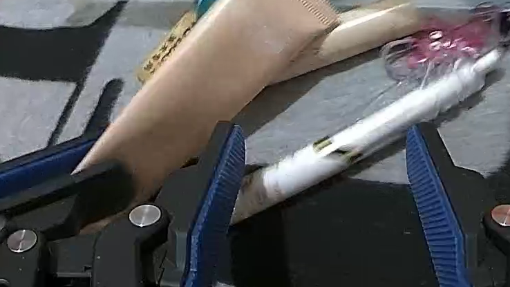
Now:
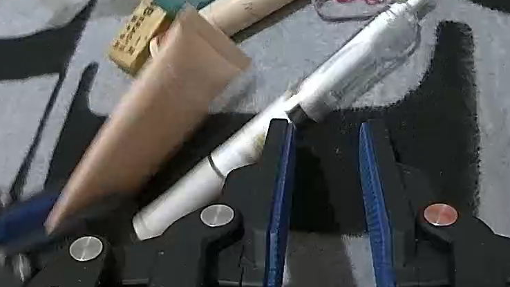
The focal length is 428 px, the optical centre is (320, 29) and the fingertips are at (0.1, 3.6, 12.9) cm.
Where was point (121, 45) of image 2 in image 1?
[153, 67]
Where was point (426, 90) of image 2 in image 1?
[508, 173]
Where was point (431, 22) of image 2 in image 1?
out of view
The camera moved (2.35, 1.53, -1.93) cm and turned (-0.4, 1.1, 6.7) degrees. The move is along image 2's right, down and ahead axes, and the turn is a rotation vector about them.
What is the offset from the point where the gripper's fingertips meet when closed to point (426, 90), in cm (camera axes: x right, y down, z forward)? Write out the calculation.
In image 1: (508, 173)
Lens distortion: too large to triangulate
Estimated depth ≈ 13.4 cm
Right of the camera = (x - centre x) · depth / focal length = (426 - 320) · 13.4 / 428 = 3.3 cm
Down from the camera = (y - centre y) · depth / focal length = (90 - 29) · 13.4 / 428 = 1.9 cm
From the fingertips = (right, down, depth) - fingertips = (3.3, 1.9, 13.4) - (0.1, 3.6, 12.9) = (3.2, -1.7, 0.5) cm
Would closing now pinch that exact spot? maybe
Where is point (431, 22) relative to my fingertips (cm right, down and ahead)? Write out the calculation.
In image 1: out of view, so can't triangulate
Estimated depth ≈ 14.8 cm
Right of the camera = (x - centre x) · depth / focal length = (431 - 320) · 14.8 / 428 = 3.8 cm
Down from the camera = (y - centre y) · depth / focal length = (22 - 29) · 14.8 / 428 = -0.2 cm
From the fingertips = (right, down, depth) - fingertips = (3.8, -0.2, 14.8) - (0.1, 3.6, 12.9) = (3.7, -3.8, 1.9) cm
Would closing now pinch that exact spot? no
